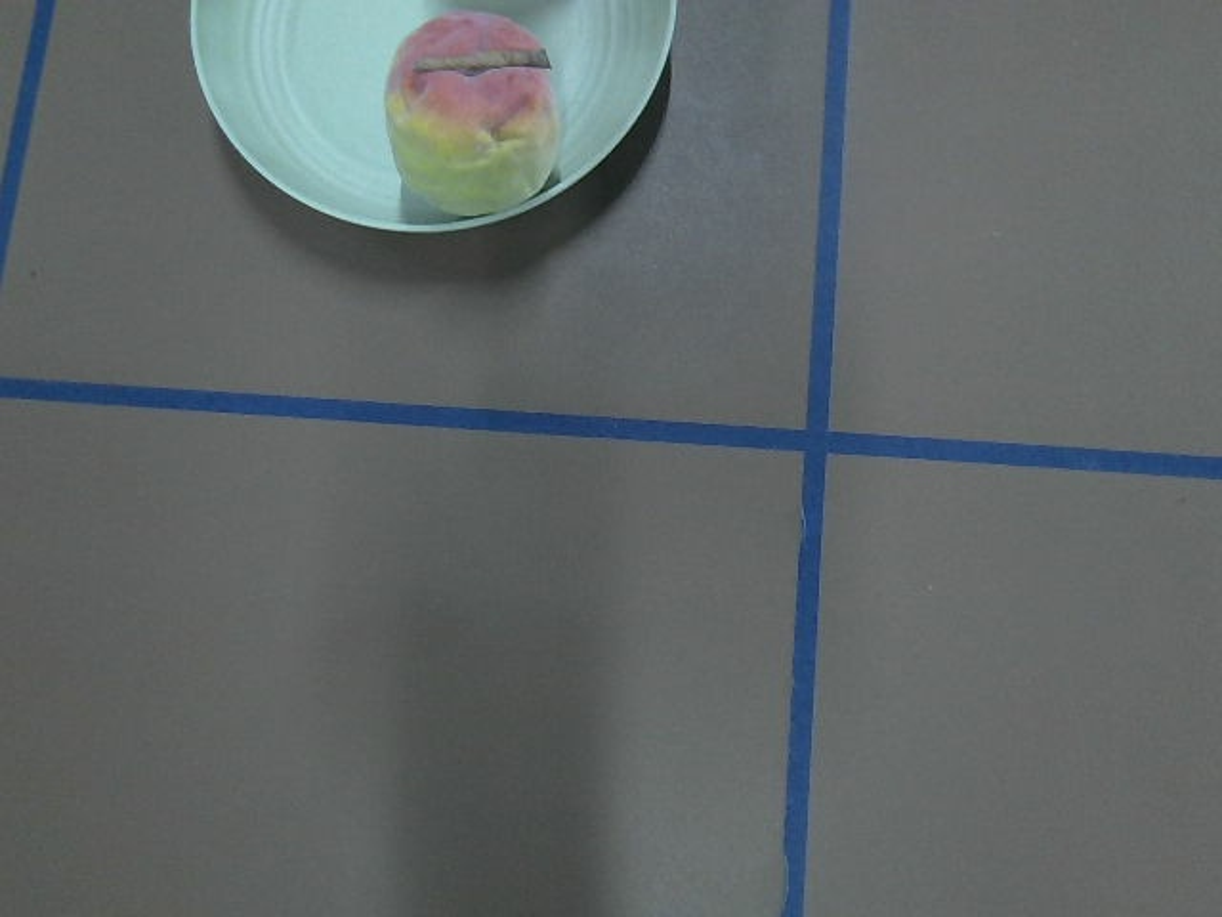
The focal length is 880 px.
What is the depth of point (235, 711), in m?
0.401
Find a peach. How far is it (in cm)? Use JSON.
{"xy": [472, 119], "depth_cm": 35.1}
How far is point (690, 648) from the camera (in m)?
0.396
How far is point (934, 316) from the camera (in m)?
0.410
